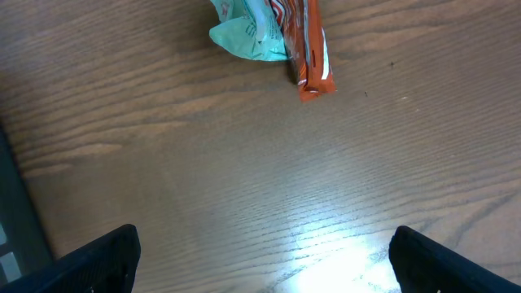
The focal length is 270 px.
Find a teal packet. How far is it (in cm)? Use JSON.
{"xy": [247, 33], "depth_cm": 22.4}
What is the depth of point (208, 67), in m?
0.268
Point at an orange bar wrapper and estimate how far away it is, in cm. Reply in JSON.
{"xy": [297, 13], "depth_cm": 23.5}
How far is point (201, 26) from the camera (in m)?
0.266
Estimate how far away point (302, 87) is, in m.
0.239
